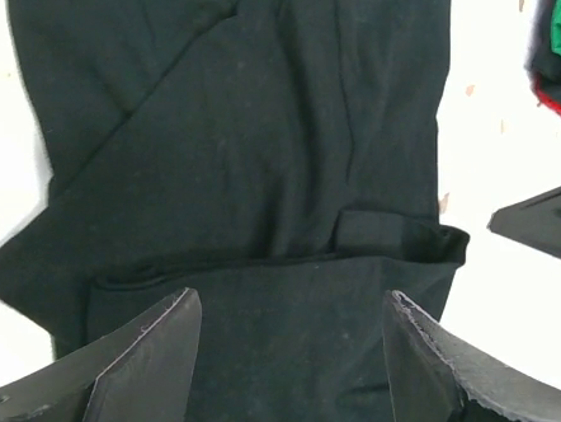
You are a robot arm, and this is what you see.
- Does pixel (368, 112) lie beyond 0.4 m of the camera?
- no
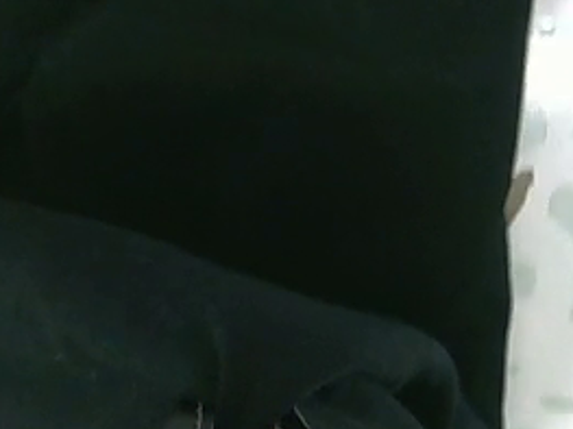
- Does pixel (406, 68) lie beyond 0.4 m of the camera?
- no
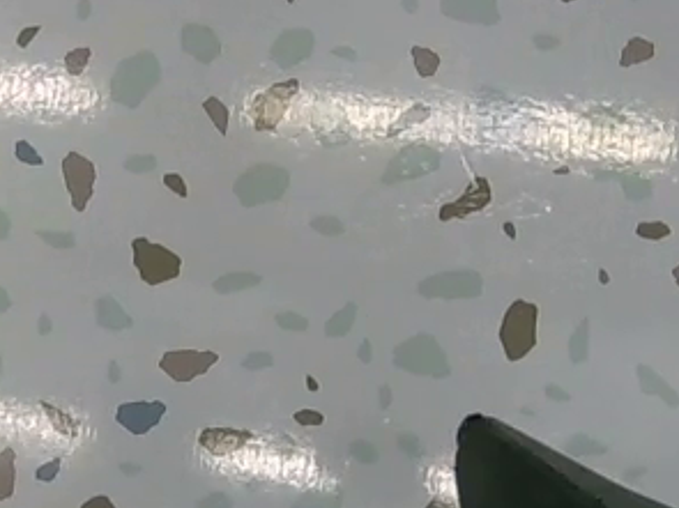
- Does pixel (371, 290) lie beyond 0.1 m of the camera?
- yes
